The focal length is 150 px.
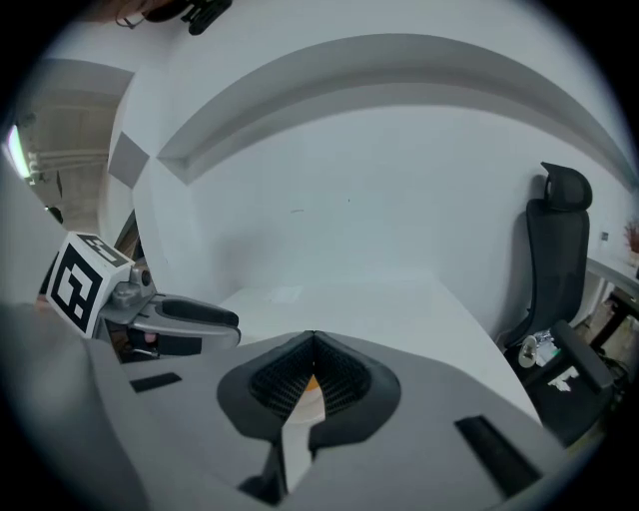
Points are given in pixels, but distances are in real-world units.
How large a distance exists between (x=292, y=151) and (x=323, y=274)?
17.04 inches

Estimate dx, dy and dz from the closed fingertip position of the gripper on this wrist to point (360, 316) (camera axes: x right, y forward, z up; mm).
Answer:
(112, 247, -99)

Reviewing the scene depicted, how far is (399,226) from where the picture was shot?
422mm

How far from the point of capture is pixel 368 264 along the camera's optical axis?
48.0cm

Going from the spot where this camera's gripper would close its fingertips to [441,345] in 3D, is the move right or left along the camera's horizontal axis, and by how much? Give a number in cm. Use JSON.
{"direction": "right", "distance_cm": 23.7}

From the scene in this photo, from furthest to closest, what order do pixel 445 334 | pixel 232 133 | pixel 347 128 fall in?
pixel 232 133, pixel 347 128, pixel 445 334

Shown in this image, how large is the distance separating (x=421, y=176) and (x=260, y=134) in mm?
553

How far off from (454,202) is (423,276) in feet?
0.860

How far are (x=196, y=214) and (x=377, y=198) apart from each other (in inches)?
31.59

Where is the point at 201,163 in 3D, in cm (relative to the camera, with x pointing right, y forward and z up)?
(-53.8, 52.3, 42.6)

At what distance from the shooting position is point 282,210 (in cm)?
49.5

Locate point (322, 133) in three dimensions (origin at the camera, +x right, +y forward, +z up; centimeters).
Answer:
(1.4, 39.0, 37.9)

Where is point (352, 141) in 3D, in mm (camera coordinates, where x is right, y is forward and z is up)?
(102, 379, 341)

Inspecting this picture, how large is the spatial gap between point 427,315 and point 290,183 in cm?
54.2

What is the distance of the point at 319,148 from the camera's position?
40.7 centimetres

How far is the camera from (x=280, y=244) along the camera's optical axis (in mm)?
535

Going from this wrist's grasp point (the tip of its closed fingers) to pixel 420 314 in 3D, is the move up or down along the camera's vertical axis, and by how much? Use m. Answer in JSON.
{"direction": "down", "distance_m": 0.087}

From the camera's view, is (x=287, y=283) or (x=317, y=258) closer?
(x=317, y=258)

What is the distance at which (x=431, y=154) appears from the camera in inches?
13.14

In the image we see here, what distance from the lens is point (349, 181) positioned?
41.8 centimetres

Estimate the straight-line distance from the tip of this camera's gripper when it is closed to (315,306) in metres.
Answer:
0.341

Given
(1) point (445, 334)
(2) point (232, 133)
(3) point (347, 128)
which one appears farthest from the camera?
(2) point (232, 133)

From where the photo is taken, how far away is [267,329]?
369 millimetres

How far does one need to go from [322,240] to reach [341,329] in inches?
11.07

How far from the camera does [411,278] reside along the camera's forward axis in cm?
46.0
